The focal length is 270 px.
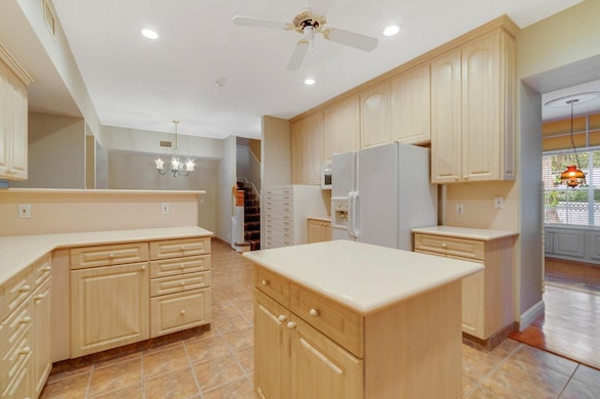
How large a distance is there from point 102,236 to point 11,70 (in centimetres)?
136

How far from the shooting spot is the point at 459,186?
3055mm

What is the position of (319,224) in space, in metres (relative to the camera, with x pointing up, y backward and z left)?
(-0.41, -4.36, -0.31)

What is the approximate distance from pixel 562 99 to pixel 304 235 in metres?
4.57

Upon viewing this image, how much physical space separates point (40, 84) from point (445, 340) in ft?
12.7

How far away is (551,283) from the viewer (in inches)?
154

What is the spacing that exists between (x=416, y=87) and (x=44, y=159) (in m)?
4.67

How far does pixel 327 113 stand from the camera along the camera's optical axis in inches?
182

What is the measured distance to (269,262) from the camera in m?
1.33

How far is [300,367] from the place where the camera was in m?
1.15

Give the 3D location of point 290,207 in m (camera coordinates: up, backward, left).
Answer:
(-0.13, -4.50, 0.16)

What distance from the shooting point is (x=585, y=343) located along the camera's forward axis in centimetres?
234

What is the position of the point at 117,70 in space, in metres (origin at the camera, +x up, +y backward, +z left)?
(1.65, -3.42, 2.34)

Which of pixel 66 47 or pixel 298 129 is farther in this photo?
pixel 298 129

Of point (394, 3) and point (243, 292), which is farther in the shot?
point (243, 292)

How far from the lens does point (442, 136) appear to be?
116 inches

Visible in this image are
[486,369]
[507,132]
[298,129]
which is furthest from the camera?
[298,129]

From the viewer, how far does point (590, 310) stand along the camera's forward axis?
9.78 feet

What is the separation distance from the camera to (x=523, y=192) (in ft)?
8.58

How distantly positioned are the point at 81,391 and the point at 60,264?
2.81 feet

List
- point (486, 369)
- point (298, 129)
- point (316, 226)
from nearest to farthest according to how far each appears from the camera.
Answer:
1. point (486, 369)
2. point (316, 226)
3. point (298, 129)

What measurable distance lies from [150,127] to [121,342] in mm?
5328

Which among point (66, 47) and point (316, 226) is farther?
point (316, 226)
